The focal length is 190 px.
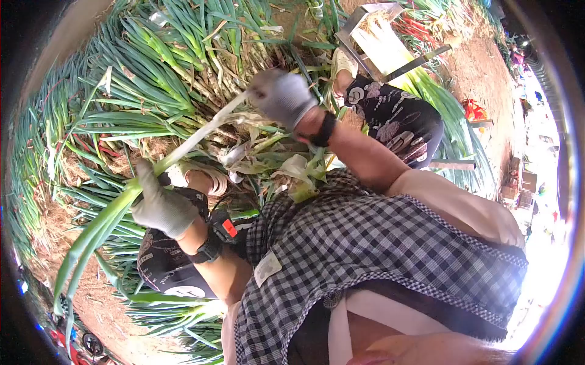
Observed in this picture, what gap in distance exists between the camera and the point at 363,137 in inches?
11.78

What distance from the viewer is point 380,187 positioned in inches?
13.15

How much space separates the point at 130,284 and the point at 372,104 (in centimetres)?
128.0

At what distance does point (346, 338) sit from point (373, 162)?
27.2 centimetres

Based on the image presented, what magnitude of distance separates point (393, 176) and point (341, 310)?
0.817 ft

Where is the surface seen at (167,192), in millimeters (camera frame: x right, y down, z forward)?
(-170, 15, 227)

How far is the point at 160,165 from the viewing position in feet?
0.771

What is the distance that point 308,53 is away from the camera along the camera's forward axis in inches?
26.81

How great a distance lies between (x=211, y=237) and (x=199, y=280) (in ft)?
0.431

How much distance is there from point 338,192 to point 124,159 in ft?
2.627

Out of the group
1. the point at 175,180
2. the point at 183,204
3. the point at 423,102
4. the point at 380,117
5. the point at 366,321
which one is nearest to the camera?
the point at 366,321

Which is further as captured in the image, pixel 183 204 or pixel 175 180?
pixel 175 180

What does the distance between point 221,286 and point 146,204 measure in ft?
0.637

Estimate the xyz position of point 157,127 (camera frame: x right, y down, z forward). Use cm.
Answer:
(-50.2, -21.2, 57.4)

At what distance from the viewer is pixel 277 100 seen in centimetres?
26.9

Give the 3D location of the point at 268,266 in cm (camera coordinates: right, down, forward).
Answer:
(-2.4, 11.3, 23.2)

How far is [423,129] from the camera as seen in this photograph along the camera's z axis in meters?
0.349

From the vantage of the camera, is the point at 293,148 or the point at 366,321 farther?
the point at 293,148

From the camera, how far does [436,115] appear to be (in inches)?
13.08

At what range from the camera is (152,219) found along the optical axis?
0.214 m

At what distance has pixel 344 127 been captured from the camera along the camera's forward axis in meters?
0.296

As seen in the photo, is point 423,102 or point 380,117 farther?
point 380,117

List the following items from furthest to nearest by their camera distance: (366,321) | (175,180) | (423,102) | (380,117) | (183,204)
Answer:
(175,180) > (380,117) > (423,102) > (183,204) > (366,321)
